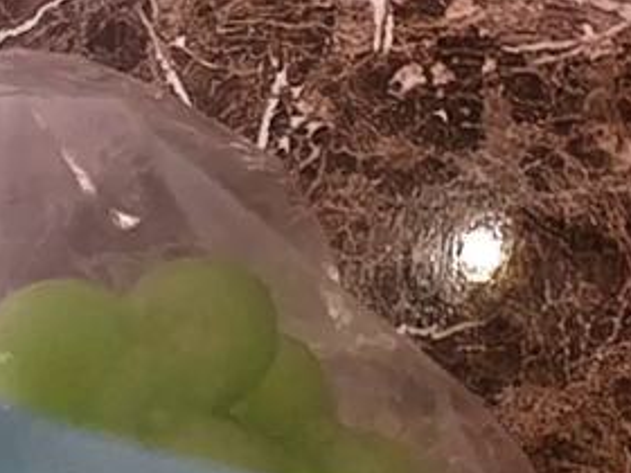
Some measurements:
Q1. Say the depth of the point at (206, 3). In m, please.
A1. Around 0.375 metres.

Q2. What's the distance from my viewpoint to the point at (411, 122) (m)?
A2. Around 0.289 metres.

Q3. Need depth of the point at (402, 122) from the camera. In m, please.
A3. Around 0.292 metres.

